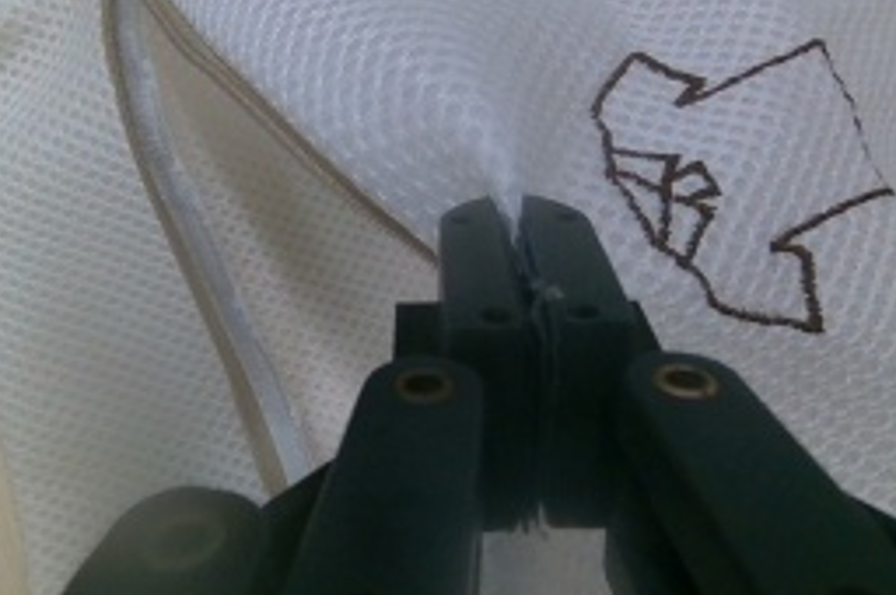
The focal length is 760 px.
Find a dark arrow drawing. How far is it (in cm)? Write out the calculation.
Location: (736, 152)
Endpoints: (704, 78), (810, 329)
Size in pixels = √((810 - 704)² + (329 - 78)²) = 272 px
Real size ≈ 6.2 cm
Depth = focal length × real size / size in pixels = 760 × 6.2 / 272 = 17.3 cm
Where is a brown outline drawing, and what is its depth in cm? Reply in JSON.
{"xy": [673, 173], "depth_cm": 17.3}
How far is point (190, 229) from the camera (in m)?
0.171
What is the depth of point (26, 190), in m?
0.177
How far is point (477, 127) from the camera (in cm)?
14.3
